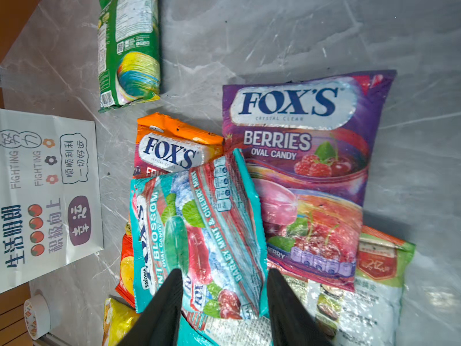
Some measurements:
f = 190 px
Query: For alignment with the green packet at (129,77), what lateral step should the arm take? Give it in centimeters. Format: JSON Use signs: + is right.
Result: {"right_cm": -11.3}
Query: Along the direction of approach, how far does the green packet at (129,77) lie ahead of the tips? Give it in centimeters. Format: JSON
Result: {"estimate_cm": 19.9}
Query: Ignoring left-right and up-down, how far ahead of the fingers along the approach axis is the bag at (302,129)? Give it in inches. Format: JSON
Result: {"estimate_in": 3.0}
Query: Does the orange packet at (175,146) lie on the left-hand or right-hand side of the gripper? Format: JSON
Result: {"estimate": "left"}
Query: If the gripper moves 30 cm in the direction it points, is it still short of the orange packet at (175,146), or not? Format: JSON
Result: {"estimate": false}
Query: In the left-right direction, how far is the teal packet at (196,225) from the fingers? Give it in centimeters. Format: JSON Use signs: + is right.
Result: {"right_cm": -2.1}
